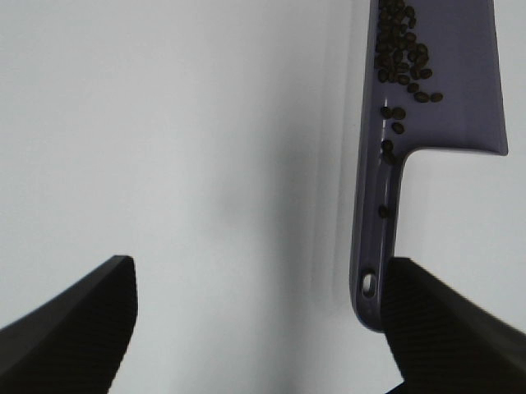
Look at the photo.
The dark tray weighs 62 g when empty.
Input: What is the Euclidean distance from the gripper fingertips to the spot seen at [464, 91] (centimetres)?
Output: 28.4 cm
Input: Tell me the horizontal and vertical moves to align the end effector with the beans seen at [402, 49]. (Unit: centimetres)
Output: 11.6 cm to the right and 5.3 cm up
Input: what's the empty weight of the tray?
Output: 62 g
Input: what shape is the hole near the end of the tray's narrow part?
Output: Oval
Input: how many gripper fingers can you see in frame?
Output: Two gripper fingers are visible.
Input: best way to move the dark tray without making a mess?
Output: Keep it level, move slowly
